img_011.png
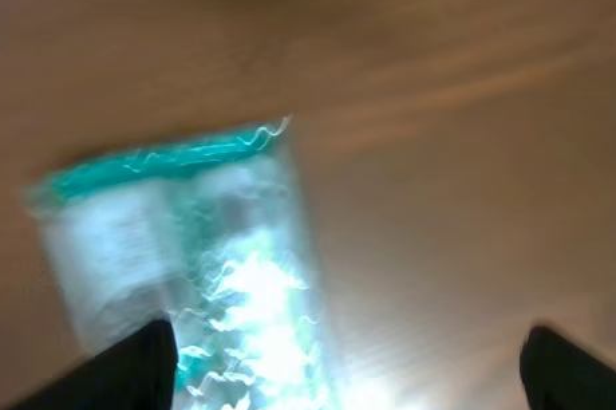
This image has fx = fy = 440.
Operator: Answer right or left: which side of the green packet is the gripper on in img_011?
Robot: right
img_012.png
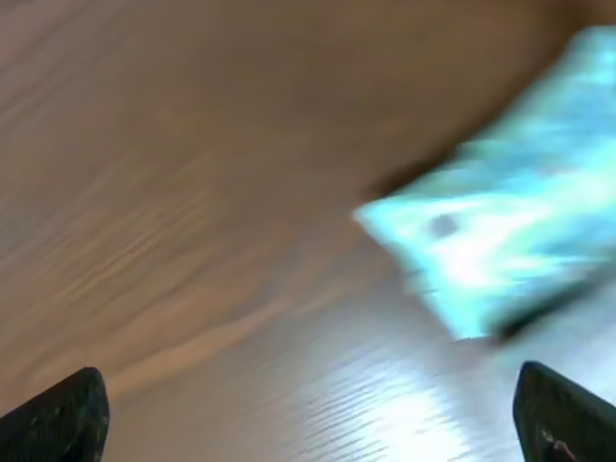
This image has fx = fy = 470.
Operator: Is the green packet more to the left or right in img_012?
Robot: right
